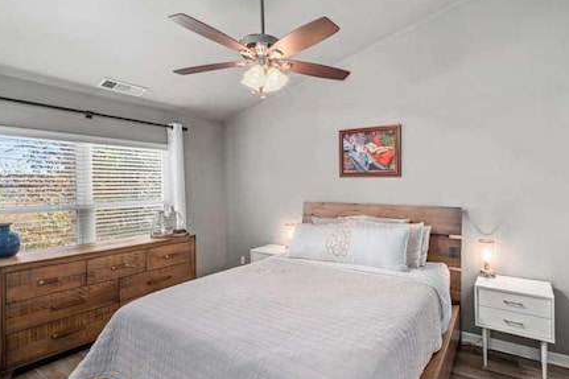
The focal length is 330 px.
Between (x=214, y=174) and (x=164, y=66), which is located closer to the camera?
(x=164, y=66)

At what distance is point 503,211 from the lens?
98.7 inches

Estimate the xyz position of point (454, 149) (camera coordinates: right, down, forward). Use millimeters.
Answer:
(1529, -354, 2738)

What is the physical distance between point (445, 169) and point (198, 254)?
3.12 m

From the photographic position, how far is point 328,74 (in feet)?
7.03

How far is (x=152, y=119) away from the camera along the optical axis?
3.93 metres

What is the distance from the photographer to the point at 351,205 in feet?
11.0

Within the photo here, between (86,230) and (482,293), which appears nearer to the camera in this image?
(482,293)

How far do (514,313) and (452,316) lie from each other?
423 mm

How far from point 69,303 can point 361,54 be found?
344 centimetres

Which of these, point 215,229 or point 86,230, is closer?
point 86,230

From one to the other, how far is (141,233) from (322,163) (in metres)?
2.21

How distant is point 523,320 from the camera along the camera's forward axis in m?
2.12

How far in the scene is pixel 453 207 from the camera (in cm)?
273

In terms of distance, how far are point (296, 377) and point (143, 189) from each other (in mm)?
3283

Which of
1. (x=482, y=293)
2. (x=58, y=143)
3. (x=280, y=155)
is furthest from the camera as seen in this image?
(x=280, y=155)

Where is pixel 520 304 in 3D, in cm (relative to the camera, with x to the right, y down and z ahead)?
(170, 82, 214)

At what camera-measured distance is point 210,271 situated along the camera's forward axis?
4482mm

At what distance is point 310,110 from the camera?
371 centimetres

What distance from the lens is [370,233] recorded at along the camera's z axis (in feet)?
8.64

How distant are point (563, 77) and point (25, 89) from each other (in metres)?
4.34

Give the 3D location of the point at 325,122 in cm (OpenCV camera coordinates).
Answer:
(48, -75, 358)

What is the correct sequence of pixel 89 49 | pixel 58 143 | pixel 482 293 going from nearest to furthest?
pixel 482 293 → pixel 89 49 → pixel 58 143
